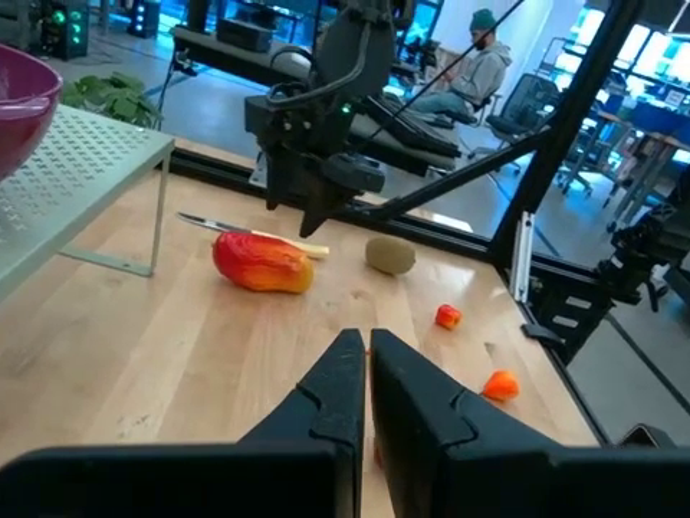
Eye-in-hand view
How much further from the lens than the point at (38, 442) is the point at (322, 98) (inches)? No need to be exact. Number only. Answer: 5
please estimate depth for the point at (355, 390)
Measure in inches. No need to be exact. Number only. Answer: 3
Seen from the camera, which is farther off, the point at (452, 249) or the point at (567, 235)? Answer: point at (567, 235)
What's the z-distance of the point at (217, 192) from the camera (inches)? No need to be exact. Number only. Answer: 29
